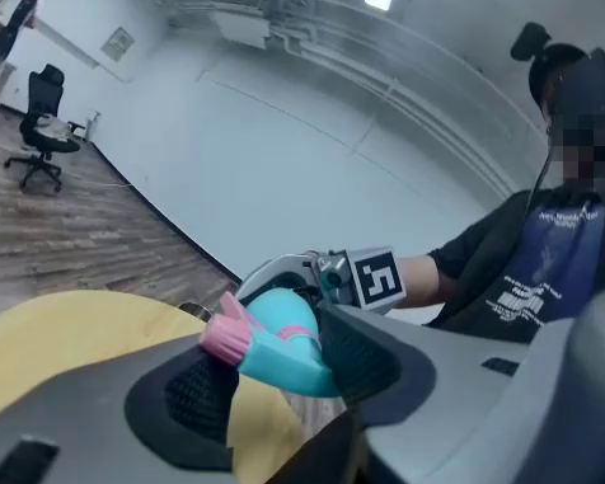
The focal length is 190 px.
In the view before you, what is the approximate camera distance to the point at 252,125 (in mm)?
2794

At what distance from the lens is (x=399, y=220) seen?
9.622ft

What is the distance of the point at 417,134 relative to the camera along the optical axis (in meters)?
2.773

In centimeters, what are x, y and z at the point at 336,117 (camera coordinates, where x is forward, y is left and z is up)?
(276.7, -59.7, 203.4)

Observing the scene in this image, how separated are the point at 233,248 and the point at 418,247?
3047 mm

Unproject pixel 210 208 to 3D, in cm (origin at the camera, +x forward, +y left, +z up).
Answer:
(293.9, 153.6, 53.6)

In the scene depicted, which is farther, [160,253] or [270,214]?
[270,214]

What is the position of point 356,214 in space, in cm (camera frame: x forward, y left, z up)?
(292.5, -84.3, 42.4)

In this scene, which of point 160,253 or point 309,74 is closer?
point 160,253

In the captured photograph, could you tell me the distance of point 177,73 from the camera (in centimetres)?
267.8

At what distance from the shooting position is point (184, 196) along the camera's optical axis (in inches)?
114.98

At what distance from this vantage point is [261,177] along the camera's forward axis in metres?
2.879

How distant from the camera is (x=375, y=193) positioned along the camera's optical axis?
2.889 m

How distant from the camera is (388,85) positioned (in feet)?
6.831

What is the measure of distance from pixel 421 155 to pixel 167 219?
460.9cm

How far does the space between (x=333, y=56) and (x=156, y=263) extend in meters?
3.667

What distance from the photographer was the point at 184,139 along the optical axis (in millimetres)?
2820

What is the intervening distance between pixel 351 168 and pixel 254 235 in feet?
6.129

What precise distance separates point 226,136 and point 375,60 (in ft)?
9.775

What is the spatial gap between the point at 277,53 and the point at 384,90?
225.4 cm

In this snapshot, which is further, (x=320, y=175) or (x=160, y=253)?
(x=320, y=175)
